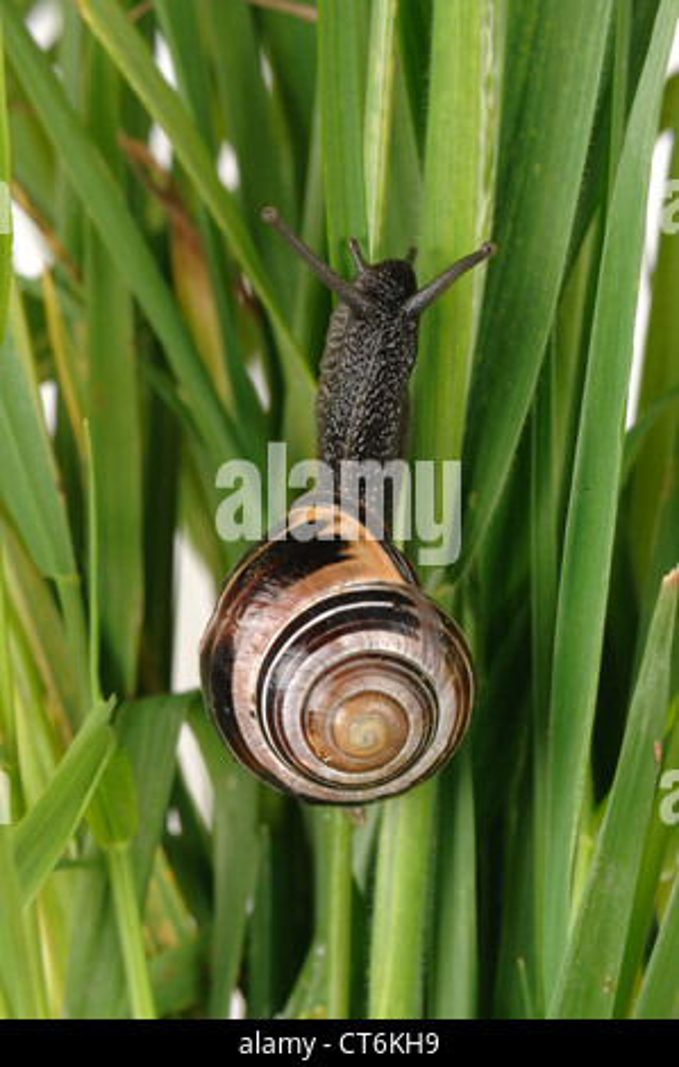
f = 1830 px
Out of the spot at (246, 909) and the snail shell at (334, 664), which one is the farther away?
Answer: The spot at (246, 909)
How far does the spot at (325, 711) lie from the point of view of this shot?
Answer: Approx. 0.132m
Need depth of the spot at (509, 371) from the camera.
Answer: Approx. 0.133m
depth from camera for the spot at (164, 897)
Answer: Approx. 0.174m
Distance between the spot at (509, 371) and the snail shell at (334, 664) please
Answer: Approx. 0.025m
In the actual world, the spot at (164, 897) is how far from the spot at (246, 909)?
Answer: Approx. 0.016m
